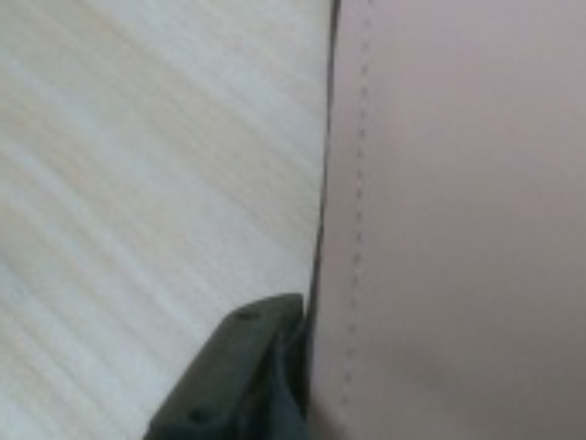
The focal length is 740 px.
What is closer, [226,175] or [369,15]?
[369,15]

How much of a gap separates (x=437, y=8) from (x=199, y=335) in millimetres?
70

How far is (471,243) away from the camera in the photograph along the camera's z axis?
0.084 m

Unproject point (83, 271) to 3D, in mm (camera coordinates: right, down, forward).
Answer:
(-37, 10, 142)

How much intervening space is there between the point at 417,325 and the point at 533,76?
32 mm

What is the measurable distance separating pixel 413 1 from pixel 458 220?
27mm

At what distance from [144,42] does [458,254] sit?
0.078m

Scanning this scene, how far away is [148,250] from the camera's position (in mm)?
137

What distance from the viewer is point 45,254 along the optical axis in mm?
146

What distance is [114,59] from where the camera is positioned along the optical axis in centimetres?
14.1

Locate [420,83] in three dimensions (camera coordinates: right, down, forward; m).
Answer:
(0.016, -0.016, 0.090)

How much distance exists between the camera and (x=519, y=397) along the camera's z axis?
7.8 cm

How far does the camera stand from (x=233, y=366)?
80 mm

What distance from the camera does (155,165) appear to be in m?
0.137

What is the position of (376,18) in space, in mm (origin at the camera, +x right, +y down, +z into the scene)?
(11, -24, 93)

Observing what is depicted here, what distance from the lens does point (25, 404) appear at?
0.480 feet

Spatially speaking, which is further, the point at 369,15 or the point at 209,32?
the point at 209,32

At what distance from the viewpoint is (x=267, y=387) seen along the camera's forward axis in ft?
0.263

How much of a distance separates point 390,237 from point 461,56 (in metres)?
0.023

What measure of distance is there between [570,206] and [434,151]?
1.7 cm

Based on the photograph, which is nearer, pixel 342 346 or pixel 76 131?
pixel 342 346
